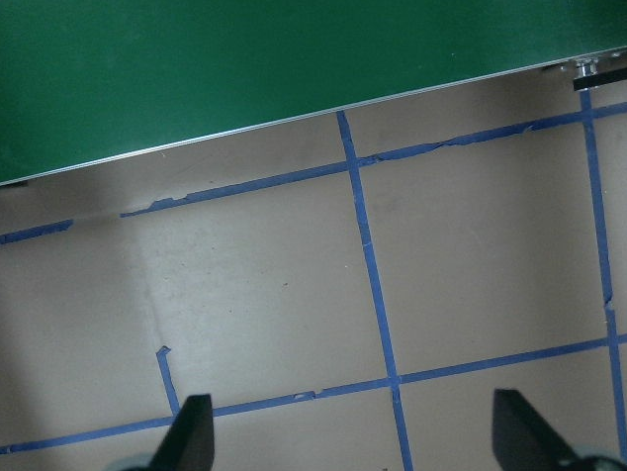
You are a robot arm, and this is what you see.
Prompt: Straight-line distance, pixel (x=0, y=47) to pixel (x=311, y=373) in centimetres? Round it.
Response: 43 centimetres

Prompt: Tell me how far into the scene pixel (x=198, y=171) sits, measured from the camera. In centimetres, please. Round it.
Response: 48 centimetres

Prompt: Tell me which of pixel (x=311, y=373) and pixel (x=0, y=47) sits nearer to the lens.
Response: pixel (x=0, y=47)

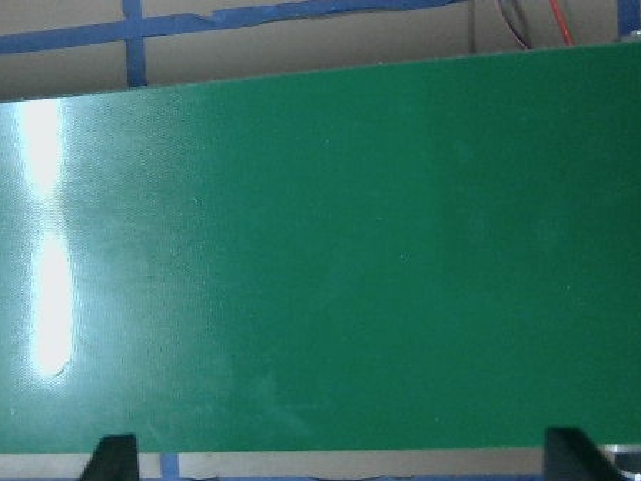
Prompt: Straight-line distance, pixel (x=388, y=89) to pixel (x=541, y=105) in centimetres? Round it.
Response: 6 centimetres

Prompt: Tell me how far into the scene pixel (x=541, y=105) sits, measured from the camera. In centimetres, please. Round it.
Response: 25 centimetres

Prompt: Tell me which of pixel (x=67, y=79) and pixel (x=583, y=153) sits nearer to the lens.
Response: pixel (x=583, y=153)

